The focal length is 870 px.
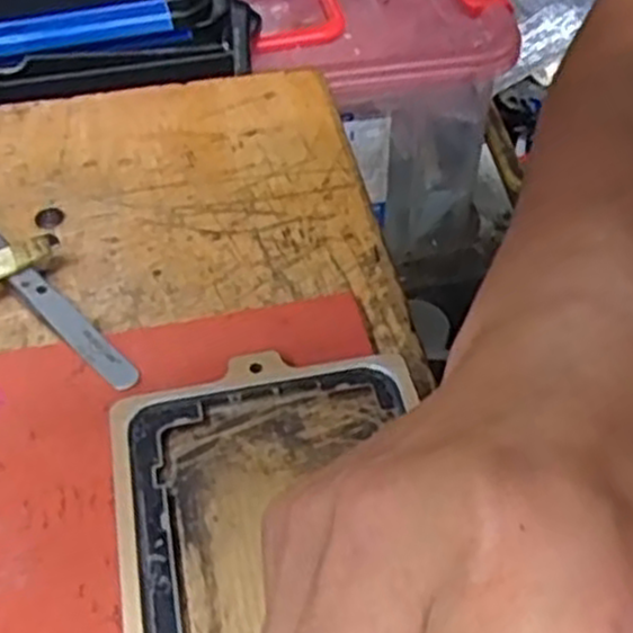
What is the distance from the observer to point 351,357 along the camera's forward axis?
0.254m

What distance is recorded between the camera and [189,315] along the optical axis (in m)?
0.286

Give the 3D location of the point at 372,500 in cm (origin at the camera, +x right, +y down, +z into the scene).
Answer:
(1.0, 3.2, 14.9)

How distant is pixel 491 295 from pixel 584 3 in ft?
1.394

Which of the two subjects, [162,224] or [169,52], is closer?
[162,224]

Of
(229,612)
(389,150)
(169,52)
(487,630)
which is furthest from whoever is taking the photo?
(389,150)

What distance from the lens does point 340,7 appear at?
0.488m

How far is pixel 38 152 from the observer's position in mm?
348

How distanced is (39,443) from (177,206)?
0.113m

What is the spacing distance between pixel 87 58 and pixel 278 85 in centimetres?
8.4

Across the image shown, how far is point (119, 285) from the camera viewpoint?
0.296 m

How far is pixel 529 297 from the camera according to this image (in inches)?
8.40

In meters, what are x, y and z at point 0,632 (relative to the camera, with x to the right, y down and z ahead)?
(-0.076, 0.076, 0.206)

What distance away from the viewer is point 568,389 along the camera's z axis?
0.559ft

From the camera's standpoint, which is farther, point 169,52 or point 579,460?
point 169,52

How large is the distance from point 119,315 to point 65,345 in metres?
0.024

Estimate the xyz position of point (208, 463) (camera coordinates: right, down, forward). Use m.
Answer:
(-0.029, 0.040, 0.235)

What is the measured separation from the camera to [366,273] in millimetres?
297

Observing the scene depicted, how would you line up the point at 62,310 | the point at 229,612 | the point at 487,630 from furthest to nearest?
the point at 62,310 > the point at 229,612 > the point at 487,630

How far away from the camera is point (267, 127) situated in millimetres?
357

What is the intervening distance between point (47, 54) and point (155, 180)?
0.092 m

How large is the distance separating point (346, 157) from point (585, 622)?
241 mm

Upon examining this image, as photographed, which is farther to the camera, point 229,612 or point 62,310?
point 62,310
